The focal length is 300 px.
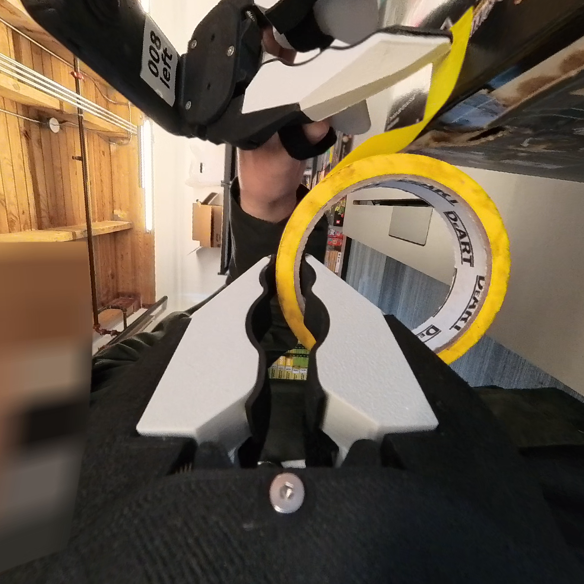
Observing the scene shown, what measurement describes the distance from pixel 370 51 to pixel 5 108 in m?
3.79

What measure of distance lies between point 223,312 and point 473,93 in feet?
0.38

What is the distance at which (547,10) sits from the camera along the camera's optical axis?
7.4 centimetres

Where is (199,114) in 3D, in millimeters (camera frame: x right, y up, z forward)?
(-58, 111, 184)

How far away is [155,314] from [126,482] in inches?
188.05

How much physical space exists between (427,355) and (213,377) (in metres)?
0.06

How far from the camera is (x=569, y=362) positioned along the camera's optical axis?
0.33 metres

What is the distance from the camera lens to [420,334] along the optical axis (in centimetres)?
14.6

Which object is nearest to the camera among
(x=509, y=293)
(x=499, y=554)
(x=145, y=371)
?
(x=499, y=554)

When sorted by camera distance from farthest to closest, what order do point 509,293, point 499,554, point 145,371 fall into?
point 509,293
point 145,371
point 499,554

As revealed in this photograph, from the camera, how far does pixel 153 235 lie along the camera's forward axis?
178.85 inches

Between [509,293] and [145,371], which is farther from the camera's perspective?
[509,293]

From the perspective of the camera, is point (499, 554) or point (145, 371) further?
point (145, 371)

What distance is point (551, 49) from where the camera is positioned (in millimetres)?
78

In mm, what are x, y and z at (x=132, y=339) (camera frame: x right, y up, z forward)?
(-250, -73, 473)

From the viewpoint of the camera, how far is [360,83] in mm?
130

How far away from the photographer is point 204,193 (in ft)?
14.41

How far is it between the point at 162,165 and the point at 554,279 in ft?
16.06

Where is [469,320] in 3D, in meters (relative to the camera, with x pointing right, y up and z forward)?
(0.077, -0.012, 0.131)

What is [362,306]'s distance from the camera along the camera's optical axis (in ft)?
0.33

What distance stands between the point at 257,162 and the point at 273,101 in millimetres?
77

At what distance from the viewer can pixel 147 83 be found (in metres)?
0.17
